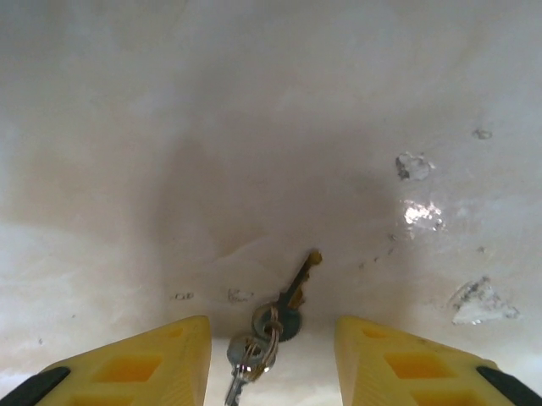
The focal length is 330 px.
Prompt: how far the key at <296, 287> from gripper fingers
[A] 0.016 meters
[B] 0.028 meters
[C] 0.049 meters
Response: A

